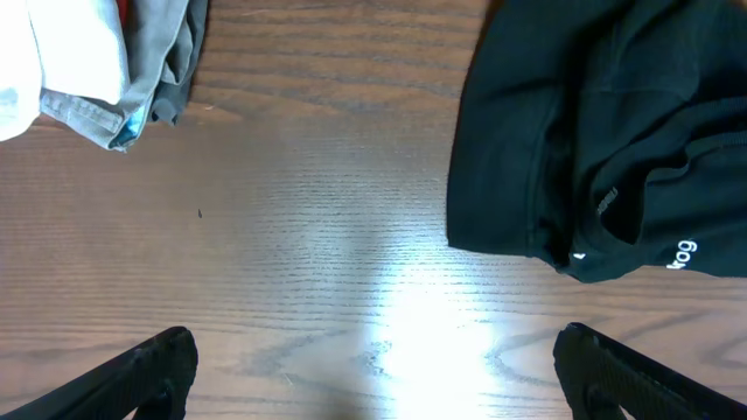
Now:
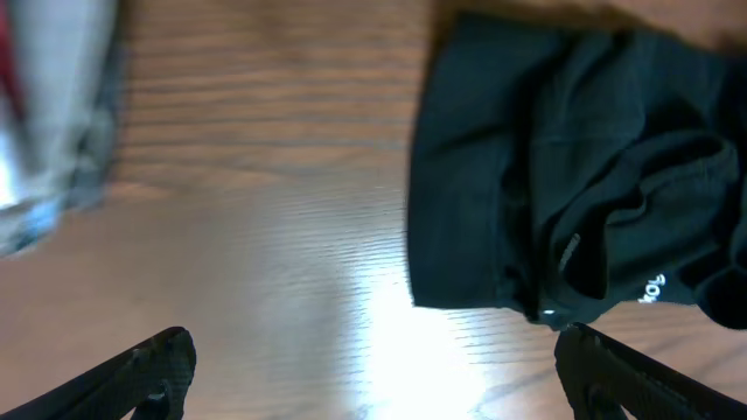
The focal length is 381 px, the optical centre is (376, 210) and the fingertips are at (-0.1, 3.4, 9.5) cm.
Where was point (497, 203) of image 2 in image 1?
[540, 154]
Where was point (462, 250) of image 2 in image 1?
[500, 197]
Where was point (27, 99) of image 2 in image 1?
[129, 11]
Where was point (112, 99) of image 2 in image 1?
[195, 23]
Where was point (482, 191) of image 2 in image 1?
[527, 142]
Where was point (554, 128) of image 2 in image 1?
[606, 79]
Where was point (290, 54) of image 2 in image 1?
out of view
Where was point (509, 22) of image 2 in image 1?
out of view
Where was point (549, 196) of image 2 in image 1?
[593, 145]
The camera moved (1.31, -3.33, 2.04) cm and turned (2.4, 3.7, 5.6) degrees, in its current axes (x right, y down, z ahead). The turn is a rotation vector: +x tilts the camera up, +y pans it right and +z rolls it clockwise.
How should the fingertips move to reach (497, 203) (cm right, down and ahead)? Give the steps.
Same point in image 1: (540, 154)
Lens distortion: small
Corrected for the turn = (540, 154) rotated by (-2.4, -3.7, -5.6) degrees = (506, 157)
Disparity in y = 157 - 203 = -46 px
Pixels from centre = 157 - 210 = -53 px
Depth = (focal length * move down - pixels from centre * move ahead) / disparity = (381 * (-3.33) - (-53) * 2.04) / (-46) = (-1268.73 - (-108.12)) / (-46) = -1160.61 / (-46) = 25.2 cm
Right of the camera = (x - centre x) * depth / focal length = (497 - 376) * 25.2 / 381 = 8.0 cm
Down from the camera = (y - centre y) * depth / focal length = (203 - 210) * 25.2 / 381 = -0.5 cm
From the fingertips = (right, down, depth) - fingertips = (8.0, -0.5, 25.2) - (-0.1, 3.4, 9.5) = (8.1, -3.9, 15.7) cm
Would closing now pinch that exact spot? no
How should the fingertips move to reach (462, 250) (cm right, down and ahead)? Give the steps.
Same point in image 1: (500, 197)
Lens distortion: small
Corrected for the turn = (500, 197) rotated by (-2.4, -3.7, -5.6) degrees = (472, 202)
Disparity in y = 202 - 250 = -48 px
Pixels from centre = 202 - 210 = -8 px
Depth = (focal length * move down - pixels from centre * move ahead) / disparity = (381 * (-3.33) - (-8) * 2.04) / (-48) = (-1268.73 - (-16.32)) / (-48) = -1252.41 / (-48) = 26.1 cm
Right of the camera = (x - centre x) * depth / focal length = (462 - 376) * 26.1 / 381 = 5.9 cm
Down from the camera = (y - centre y) * depth / focal length = (250 - 210) * 26.1 / 381 = 2.7 cm
From the fingertips = (right, down, depth) - fingertips = (5.9, 2.7, 26.1) - (-0.1, 3.4, 9.5) = (6.0, -0.7, 16.6) cm
Would closing now pinch that exact spot? no
